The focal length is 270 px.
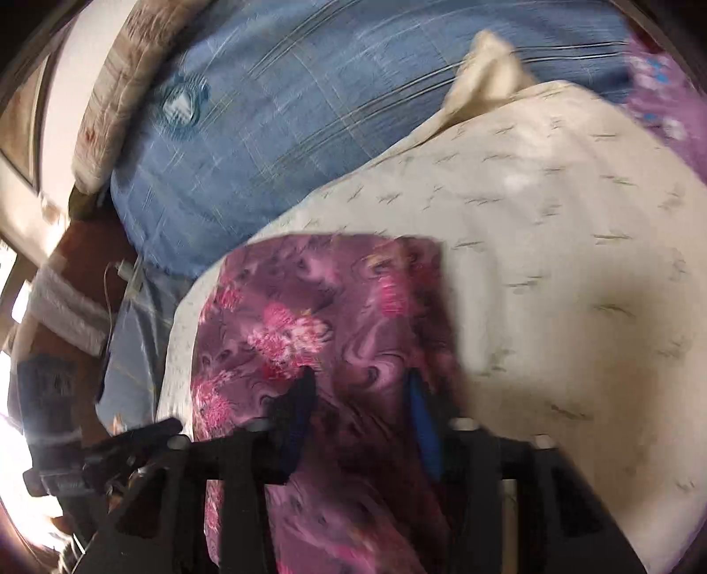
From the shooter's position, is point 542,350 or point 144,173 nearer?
point 542,350

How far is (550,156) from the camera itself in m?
0.149

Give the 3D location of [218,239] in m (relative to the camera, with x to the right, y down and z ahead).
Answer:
(-0.288, -0.128, 0.502)

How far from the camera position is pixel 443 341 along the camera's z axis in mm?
144

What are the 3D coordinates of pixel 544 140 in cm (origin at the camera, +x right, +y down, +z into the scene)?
(15.6, -13.5, 15.6)

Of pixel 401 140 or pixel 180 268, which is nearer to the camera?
pixel 401 140

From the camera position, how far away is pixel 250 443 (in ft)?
0.222

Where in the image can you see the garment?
(318, 318)

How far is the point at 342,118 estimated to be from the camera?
296 millimetres

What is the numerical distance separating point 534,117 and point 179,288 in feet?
2.564

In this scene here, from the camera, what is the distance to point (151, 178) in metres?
0.440

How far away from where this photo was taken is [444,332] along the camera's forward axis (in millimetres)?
148

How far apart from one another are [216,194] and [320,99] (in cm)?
26.8

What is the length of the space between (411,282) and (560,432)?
0.118 m

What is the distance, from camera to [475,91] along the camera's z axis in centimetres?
20.0

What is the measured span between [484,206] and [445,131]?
0.140 meters

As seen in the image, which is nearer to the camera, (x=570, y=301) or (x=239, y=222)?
(x=570, y=301)

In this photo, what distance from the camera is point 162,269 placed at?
0.617 meters
